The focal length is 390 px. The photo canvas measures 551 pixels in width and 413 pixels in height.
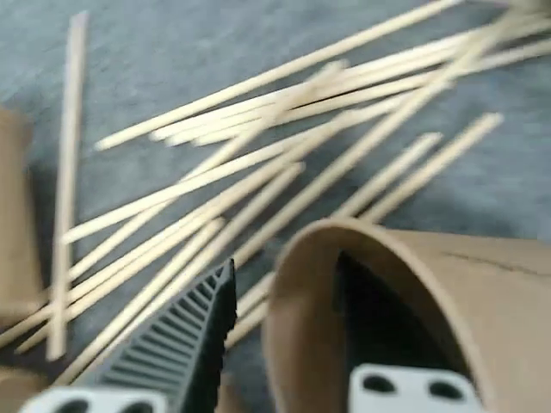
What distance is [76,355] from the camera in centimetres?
18.3

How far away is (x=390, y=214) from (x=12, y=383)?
0.170 m

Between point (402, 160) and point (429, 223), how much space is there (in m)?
0.031

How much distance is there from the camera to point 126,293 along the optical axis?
18.7 centimetres

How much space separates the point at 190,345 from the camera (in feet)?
0.297

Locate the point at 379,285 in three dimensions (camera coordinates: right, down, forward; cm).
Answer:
(3.0, 2.3, 11.2)

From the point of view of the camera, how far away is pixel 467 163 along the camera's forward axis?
0.583ft

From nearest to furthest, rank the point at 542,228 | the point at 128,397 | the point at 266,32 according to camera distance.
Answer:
1. the point at 128,397
2. the point at 542,228
3. the point at 266,32

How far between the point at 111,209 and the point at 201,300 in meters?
0.116

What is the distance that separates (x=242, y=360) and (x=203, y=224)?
0.214 feet

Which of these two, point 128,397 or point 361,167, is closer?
point 128,397

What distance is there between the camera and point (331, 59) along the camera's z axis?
0.202m

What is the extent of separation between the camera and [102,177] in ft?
0.681

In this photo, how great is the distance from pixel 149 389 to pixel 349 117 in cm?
14.9

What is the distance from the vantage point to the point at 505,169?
0.571 feet

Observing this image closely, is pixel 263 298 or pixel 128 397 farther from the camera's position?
pixel 263 298

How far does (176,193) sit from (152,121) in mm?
44

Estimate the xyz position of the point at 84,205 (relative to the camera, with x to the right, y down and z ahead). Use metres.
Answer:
(-0.099, -0.001, 0.205)

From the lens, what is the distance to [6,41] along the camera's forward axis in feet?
0.812

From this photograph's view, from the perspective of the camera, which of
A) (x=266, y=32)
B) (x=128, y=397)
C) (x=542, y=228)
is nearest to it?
(x=128, y=397)

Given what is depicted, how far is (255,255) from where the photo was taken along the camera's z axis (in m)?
0.183

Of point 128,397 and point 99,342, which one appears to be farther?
point 99,342

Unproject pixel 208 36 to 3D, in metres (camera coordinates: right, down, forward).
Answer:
(-0.037, -0.096, 0.221)
